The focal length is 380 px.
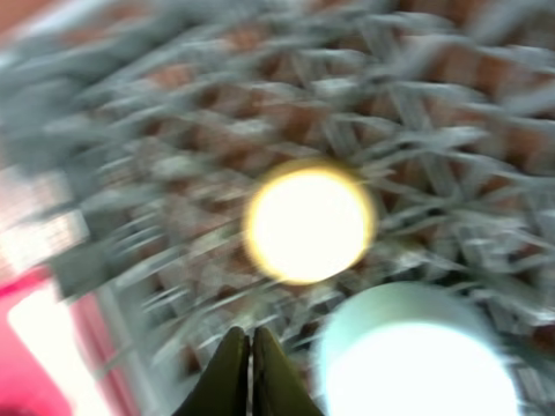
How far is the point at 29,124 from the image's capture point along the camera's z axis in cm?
27.1

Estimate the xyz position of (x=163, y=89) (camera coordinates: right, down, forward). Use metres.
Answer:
(-0.092, -0.095, 0.294)

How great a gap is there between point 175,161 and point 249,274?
109 mm

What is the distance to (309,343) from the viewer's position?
0.297 meters

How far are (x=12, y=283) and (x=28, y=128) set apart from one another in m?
0.163

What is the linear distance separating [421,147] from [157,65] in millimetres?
211

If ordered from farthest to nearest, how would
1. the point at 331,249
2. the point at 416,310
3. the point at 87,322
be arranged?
1. the point at 87,322
2. the point at 416,310
3. the point at 331,249

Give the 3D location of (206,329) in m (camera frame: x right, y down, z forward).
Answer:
(-0.059, 0.101, 0.307)

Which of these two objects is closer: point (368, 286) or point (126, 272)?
point (368, 286)

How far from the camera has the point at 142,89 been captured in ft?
0.970

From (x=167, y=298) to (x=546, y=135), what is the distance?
305 millimetres

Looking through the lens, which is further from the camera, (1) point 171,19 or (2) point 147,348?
(2) point 147,348

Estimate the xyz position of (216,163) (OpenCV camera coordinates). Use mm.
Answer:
(-49, -36, 298)

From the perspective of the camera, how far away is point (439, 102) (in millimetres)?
275

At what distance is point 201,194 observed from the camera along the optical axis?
0.986ft

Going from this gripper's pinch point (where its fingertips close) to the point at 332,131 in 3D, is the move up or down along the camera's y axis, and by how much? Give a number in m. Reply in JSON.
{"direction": "up", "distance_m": 0.092}

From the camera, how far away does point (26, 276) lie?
0.336m

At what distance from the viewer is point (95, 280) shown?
0.275 m

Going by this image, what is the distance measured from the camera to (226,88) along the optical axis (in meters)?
0.291

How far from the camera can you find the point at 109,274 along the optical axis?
0.292m

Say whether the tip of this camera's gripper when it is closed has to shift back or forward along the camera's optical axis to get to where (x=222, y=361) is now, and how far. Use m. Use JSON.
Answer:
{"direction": "back", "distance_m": 0.023}

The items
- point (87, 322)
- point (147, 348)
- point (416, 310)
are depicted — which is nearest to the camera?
point (416, 310)

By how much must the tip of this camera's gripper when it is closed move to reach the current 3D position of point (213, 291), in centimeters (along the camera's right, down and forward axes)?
(-4.5, 3.4, 20.8)

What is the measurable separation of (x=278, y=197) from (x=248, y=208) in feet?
0.367

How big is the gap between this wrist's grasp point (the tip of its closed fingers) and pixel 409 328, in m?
0.144

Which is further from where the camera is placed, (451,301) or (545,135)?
(545,135)

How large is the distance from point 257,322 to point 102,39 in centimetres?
23.9
